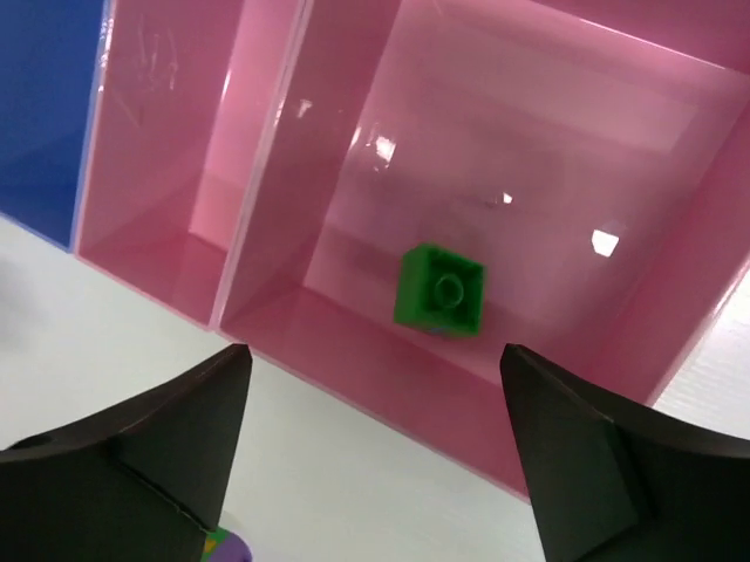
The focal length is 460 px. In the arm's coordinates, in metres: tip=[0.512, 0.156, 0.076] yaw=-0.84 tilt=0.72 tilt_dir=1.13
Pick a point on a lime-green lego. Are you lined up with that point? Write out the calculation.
Lime-green lego: at (441, 283)
Where the gripper would land, going straight down: (417, 311)
Error right in the image ≈ 0.010 m
Error up in the image ≈ 0.013 m
Image right, in the arm's axes = (cos(yaw), sin(yaw)) = (cos(-0.84), sin(-0.84)) = (0.667, -0.745)
Image up, in the arm's axes = (-sin(yaw), cos(yaw)) = (0.745, 0.667)
Move = error right × image right + error up × image up = 0.010 × (0.667, -0.745) + 0.013 × (0.745, 0.667) = (0.016, 0.001) m
Target = tip + move = (0.512, 0.156) + (0.016, 0.001) = (0.528, 0.157) m
Distance to move = √(0.016² + 0.001²) = 0.016 m
Lined up (within 0.02 m)? 0.016 < 0.02, so yes
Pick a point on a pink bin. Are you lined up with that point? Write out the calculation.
Pink bin: at (189, 102)
Where the gripper would land, going straight down: (417, 311)
Error right in the image ≈ -0.112 m
Error up in the image ≈ 0.094 m
Image right, in the arm's axes = (cos(yaw), sin(yaw)) = (cos(-0.84), sin(-0.84)) = (0.667, -0.745)
Image up, in the arm's axes = (-sin(yaw), cos(yaw)) = (0.745, 0.667)
Move = error right × image right + error up × image up = -0.112 × (0.667, -0.745) + 0.094 × (0.745, 0.667) = (-0.005, 0.146) m
Target = tip + move = (0.512, 0.156) + (-0.005, 0.146) = (0.507, 0.302) m
Distance to move = √((-0.005)² + 0.146²) = 0.146 m
Lined up (within 0.02 m)? 0.146 ≥ 0.02, so no
